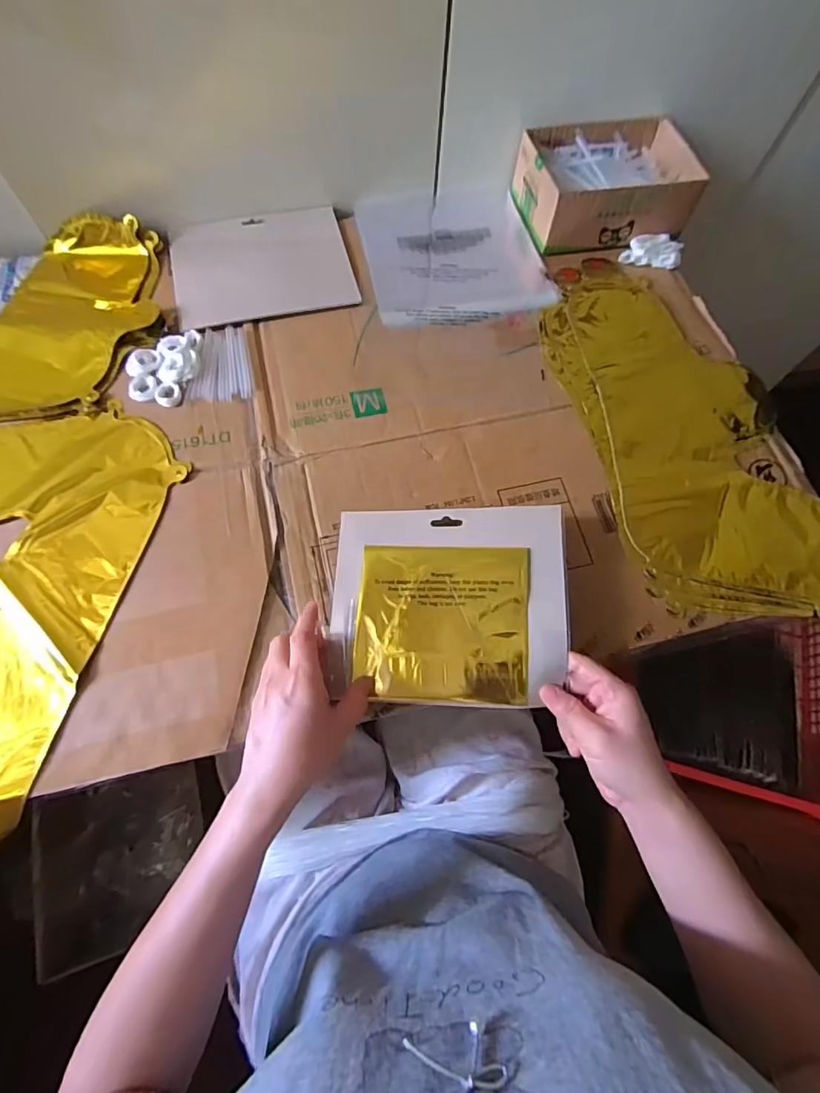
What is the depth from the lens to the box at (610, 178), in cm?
58.9
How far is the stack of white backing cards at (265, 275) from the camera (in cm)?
55.5
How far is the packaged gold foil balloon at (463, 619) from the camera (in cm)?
41.5
